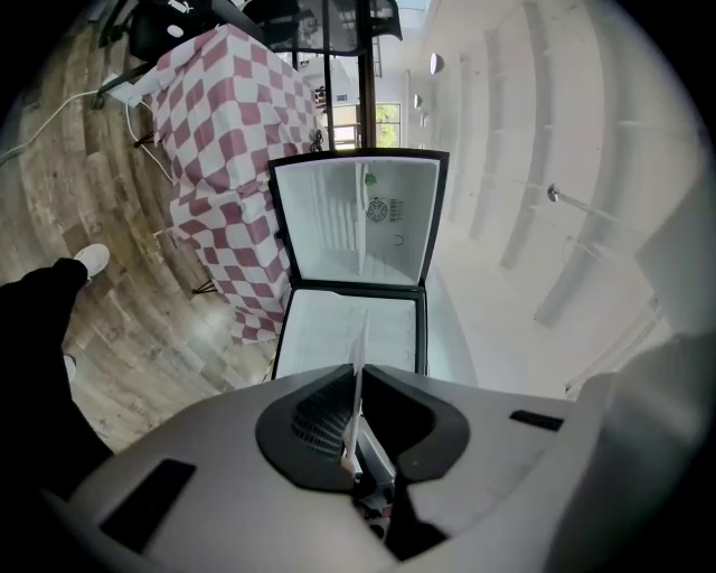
Operator: From the camera, how far is the plate located at <358, 392>?
Robot: around 9.8 centimetres
Operator: Between pixel <252, 200> and pixel <510, 276>, which is further from where the shot was taken?
Robot: pixel <510, 276>
Operator: Is pixel <200, 298> in front of pixel <294, 179>, as seen from the camera?
Robot: nope
Operator: Please tell me the depth of pixel <500, 356> as seen from the camera.
Robot: around 159.5 centimetres
Operator: What's the distance from my viewpoint to pixel <234, 204>?
Robot: around 34.8 centimetres
Operator: Is pixel <285, 326> more than 71 centimetres from where the picture was taken?
Robot: nope
